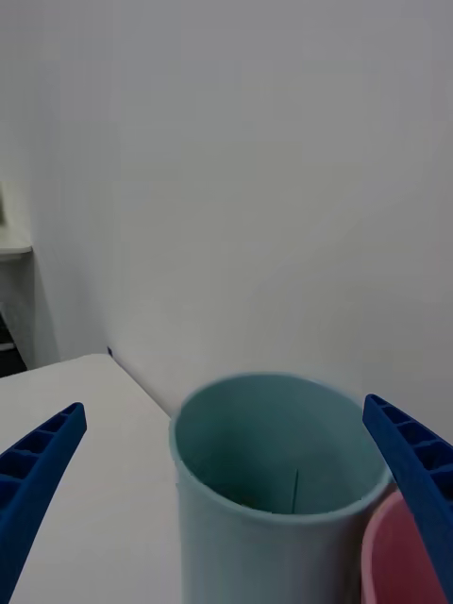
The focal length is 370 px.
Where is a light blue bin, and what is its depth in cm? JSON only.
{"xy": [264, 487], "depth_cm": 39.6}
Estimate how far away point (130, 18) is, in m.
0.53
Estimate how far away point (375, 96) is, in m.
0.27
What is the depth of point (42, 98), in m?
0.95
